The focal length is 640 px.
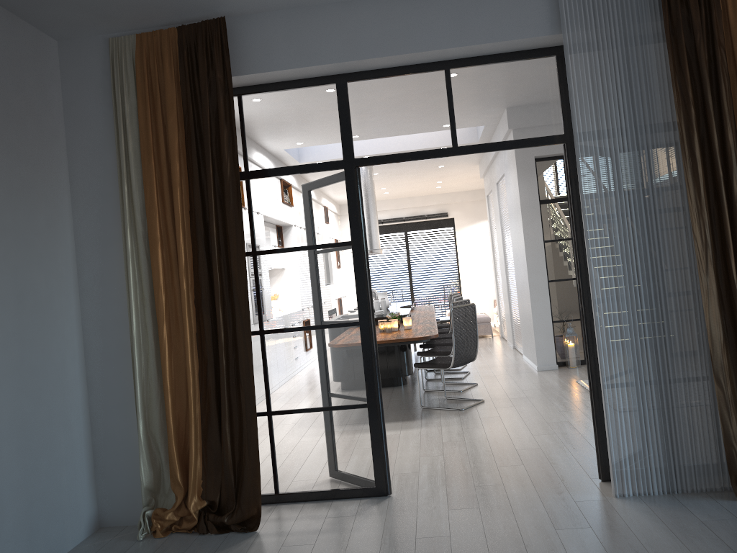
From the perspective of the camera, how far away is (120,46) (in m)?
4.00

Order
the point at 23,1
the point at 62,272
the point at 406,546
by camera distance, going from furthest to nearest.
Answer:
the point at 62,272 → the point at 23,1 → the point at 406,546

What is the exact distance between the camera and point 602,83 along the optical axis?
3715 mm

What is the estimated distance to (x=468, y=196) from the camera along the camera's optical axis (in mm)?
16406

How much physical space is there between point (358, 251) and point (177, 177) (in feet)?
3.94

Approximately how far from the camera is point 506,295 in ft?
34.8

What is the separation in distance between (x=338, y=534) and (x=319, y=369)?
101 centimetres

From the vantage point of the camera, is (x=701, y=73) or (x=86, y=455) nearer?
(x=701, y=73)

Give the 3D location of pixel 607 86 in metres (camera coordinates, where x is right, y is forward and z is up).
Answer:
(1.39, 3.70, 1.00)

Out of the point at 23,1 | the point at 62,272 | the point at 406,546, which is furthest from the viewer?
the point at 62,272

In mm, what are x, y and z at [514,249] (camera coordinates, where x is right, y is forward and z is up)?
(2067, 9007, 145)

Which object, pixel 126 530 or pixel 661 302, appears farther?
pixel 126 530

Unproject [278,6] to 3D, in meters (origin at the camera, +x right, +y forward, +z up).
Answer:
(-0.54, 3.87, 1.54)

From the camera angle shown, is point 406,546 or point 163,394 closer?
point 406,546

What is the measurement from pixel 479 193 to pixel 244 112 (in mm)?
12782

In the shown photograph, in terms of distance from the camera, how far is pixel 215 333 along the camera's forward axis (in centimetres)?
384

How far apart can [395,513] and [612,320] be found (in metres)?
1.68

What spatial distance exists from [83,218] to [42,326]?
2.50 feet

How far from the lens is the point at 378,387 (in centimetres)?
403

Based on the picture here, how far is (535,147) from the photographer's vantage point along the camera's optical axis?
319 inches

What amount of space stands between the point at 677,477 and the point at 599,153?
1.89 meters

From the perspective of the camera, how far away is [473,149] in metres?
4.01

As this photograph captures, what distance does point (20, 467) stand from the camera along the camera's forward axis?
330 cm
